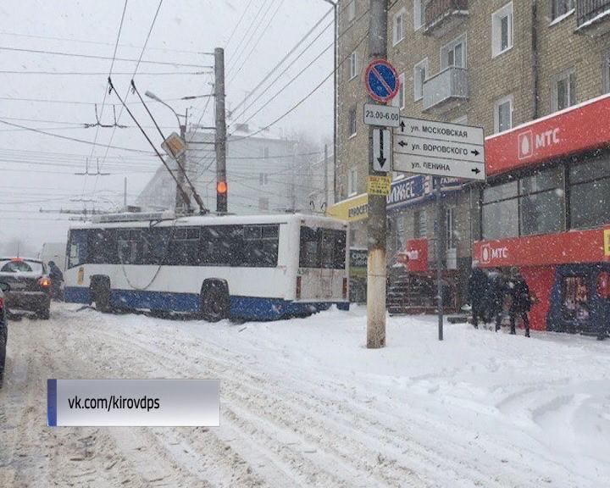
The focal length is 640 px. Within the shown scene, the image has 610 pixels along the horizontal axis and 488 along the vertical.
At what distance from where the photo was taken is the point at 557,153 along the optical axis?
1446 centimetres

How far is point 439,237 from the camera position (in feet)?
35.5

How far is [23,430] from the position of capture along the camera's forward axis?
17.2 ft

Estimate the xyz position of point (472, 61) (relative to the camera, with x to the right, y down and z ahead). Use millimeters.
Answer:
(5716, -6237, 21891)

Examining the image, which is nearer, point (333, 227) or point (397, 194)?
point (333, 227)

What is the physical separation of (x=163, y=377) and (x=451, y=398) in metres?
3.34

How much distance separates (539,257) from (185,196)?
34.6ft

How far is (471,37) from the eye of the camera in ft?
72.1

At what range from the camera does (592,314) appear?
1415 centimetres

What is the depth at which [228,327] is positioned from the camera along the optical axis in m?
14.5

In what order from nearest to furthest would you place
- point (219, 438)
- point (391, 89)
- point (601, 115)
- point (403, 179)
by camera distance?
point (219, 438)
point (391, 89)
point (601, 115)
point (403, 179)

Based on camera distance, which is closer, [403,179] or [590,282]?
[590,282]

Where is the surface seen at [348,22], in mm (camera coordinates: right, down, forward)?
(2109, -10708, 30969)

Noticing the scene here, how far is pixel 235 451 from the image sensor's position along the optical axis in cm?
471

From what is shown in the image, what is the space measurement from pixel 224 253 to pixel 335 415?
10.5 m

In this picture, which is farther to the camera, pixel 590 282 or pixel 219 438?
pixel 590 282

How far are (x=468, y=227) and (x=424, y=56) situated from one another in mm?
7596

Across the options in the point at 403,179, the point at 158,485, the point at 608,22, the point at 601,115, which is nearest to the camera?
the point at 158,485

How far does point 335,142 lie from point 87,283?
1487 centimetres

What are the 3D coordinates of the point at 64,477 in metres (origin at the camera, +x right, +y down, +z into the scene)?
(-1.55, 1.51, 4.13)

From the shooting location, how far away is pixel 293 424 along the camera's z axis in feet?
18.2

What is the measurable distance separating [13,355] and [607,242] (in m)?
11.1

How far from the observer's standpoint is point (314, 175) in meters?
72.5
